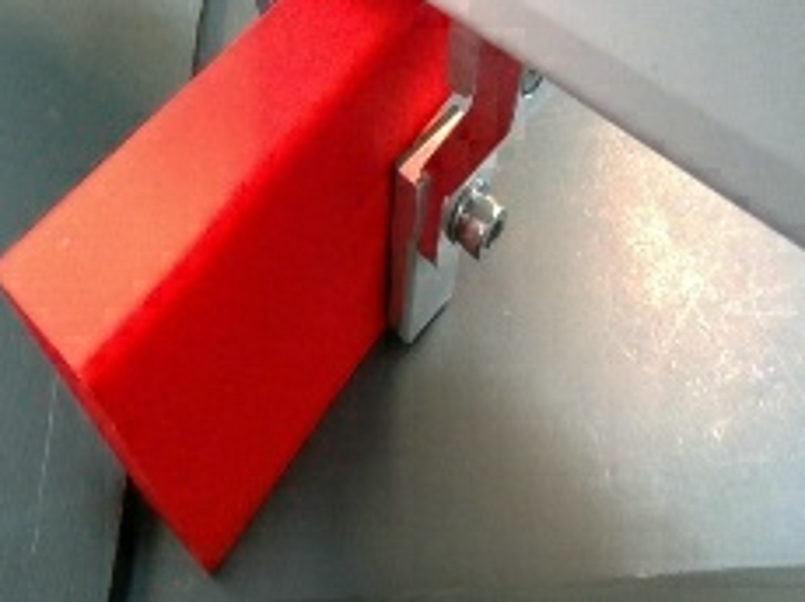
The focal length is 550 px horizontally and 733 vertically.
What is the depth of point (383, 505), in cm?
12.6
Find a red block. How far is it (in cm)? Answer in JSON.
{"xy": [208, 292], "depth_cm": 8.3}
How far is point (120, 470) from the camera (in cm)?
12.1
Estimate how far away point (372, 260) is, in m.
0.12
